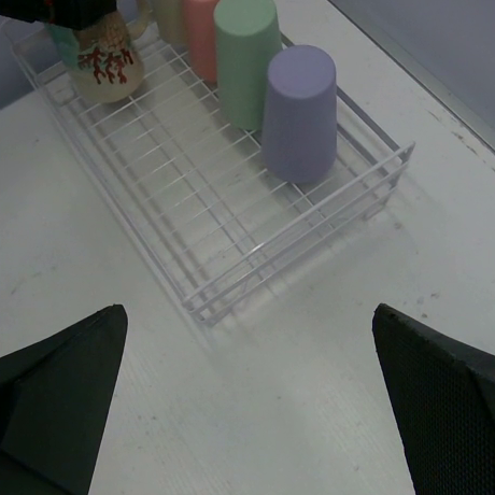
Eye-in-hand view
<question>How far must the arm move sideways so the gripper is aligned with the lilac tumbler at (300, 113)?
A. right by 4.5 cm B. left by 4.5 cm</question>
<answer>A</answer>
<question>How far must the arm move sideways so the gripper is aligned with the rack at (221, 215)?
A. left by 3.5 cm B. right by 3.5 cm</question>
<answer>A</answer>
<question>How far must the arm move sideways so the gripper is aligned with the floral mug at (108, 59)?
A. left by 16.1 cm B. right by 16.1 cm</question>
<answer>A</answer>
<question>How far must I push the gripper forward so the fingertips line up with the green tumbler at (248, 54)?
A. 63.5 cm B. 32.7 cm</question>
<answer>B</answer>
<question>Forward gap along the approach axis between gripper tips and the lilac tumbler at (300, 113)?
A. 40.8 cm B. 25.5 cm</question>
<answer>B</answer>
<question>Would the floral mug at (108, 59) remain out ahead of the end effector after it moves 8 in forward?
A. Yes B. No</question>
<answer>A</answer>
